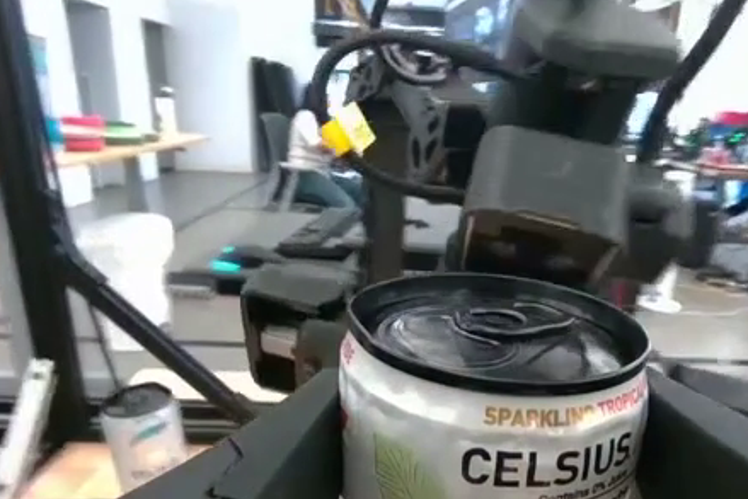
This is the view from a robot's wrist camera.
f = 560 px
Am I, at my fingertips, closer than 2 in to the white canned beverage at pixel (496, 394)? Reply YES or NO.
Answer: YES.
